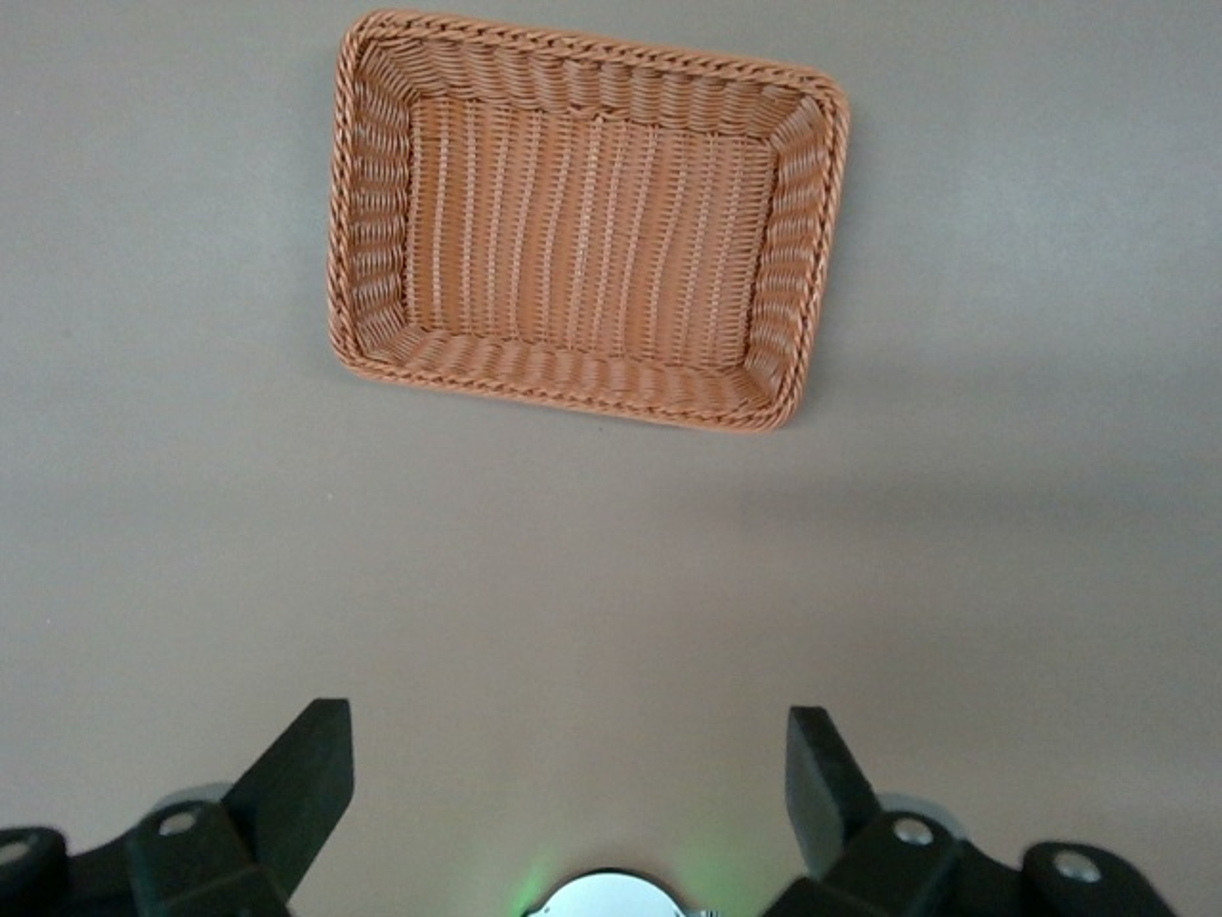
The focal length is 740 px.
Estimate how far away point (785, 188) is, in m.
0.542
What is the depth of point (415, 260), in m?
0.577
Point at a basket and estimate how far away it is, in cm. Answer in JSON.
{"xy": [583, 220], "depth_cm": 56.5}
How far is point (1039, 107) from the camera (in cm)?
53.7
